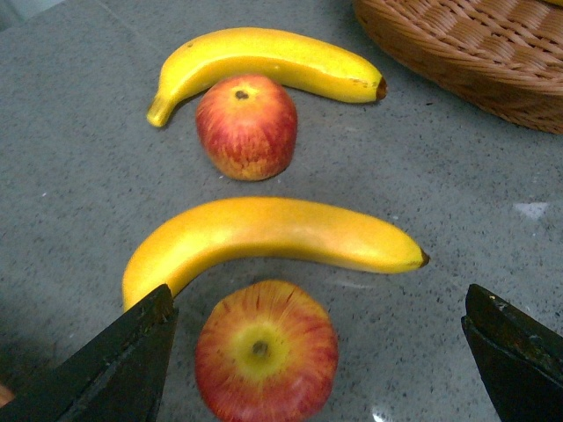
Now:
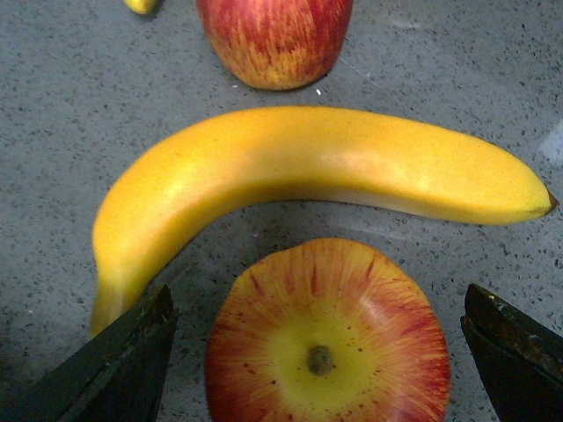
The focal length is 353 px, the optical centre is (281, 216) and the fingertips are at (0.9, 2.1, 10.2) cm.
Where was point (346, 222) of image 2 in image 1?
[295, 272]
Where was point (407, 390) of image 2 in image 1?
[305, 362]
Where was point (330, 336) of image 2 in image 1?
[266, 334]
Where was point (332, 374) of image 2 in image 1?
[266, 355]
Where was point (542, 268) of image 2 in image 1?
[428, 303]
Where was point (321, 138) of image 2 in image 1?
[274, 217]
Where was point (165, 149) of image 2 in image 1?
[172, 224]
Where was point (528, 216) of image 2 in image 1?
[409, 267]
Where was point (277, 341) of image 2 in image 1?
[236, 337]
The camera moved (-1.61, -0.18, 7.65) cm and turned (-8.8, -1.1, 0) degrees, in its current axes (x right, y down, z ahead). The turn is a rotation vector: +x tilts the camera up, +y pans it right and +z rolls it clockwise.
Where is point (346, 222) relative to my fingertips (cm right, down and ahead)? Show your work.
In image 1: (295, 272)
Lens distortion: small
Without the rotation = (295, 272) rotated by (8.8, 1.1, 0) degrees = (302, 217)
Parallax in x = 302 - 346 = -44 px
Pixels from centre = 302 - 281 = 21 px
Depth = (focal length · move right - pixels from centre · move ahead) / parallax = (353 · (-1.61) - 21 · 7.65) / (-44) = (-568.33 - 160.65) / (-44) = -728.98 / (-44) = 16.6 cm
Right of the camera = (x - centre x) · depth / focal length = (346 - 281) · 16.6 / 353 = 3.1 cm
Down from the camera = (y - centre y) · depth / focal length = (222 - 216) · 16.6 / 353 = 0.3 cm
Offset = (right, down, depth) - fingertips = (3.1, 0.3, 16.6) - (0.9, 2.1, 10.2) = (2.2, -1.8, 6.4) cm
Between the fingers? no
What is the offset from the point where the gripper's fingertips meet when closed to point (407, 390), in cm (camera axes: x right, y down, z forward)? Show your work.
In image 1: (305, 362)
Lens distortion: small
Without the rotation = (305, 362) rotated by (8.8, 1.1, 0) degrees = (310, 302)
Parallax in x = 310 - 407 = -97 px
Pixels from centre = 310 - 281 = 29 px
Depth = (focal length · move right - pixels from centre · move ahead) / parallax = (353 · (-1.61) - 29 · 7.65) / (-97) = (-568.33 - 221.85) / (-97) = -790.18 / (-97) = 8.1 cm
Right of the camera = (x - centre x) · depth / focal length = (407 - 281) · 8.1 / 353 = 2.9 cm
Down from the camera = (y - centre y) · depth / focal length = (390 - 216) · 8.1 / 353 = 4.0 cm
Offset = (right, down, depth) - fingertips = (2.9, 4.0, 8.1) - (0.9, 2.1, 10.2) = (2.0, 1.9, -2.1) cm
Between the fingers? maybe
